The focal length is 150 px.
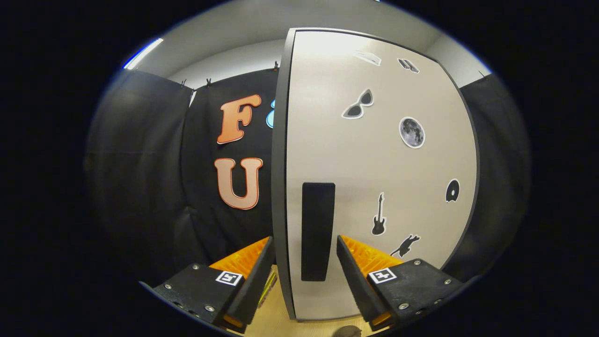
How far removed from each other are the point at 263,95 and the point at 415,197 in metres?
0.822

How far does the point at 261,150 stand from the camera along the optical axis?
0.713 metres

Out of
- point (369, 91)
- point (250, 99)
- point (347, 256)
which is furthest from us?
point (250, 99)

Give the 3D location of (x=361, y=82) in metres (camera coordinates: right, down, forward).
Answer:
(0.076, -0.137, 0.155)

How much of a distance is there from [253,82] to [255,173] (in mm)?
604

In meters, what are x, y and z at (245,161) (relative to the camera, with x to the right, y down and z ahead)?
(-0.289, -0.077, 0.729)

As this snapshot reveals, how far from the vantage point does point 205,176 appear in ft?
2.499

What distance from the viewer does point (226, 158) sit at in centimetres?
74.2

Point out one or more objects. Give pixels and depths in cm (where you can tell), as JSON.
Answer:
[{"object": "shoe cabinet door", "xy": [374, 168], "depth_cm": 16.2}, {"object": "tall black handle", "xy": [318, 231]}]

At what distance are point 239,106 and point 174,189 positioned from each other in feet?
2.307

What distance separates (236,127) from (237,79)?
1.279 ft

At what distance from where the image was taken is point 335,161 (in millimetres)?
166

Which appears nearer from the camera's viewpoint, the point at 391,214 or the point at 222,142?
the point at 391,214

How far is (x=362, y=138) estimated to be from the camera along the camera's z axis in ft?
0.528

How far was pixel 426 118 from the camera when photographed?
14.6cm

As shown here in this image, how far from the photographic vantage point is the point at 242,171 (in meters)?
0.738

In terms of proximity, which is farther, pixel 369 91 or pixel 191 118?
pixel 191 118

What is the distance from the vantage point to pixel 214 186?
2.508ft
